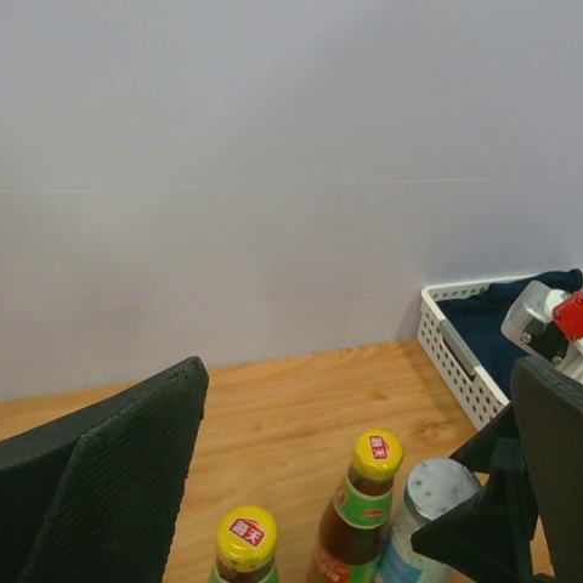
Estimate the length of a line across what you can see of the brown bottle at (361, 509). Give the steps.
Real span ≈ 4.3 cm
Opposite edges: (329, 502), (389, 515)
Span in pixels = sqrt((389 - 329)^2 + (515 - 502)^2) = 61 px
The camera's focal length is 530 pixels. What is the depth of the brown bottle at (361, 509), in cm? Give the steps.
Distance from the camera = focal length * real span / span in pixels = 530 * 4.3 / 61 = 37.4 cm
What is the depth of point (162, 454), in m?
0.113
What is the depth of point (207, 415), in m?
0.563
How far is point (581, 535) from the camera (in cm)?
10.4
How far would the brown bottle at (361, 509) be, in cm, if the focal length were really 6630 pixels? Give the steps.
Distance from the camera = focal length * real span / span in pixels = 6630 * 4.3 / 61 = 467.4 cm
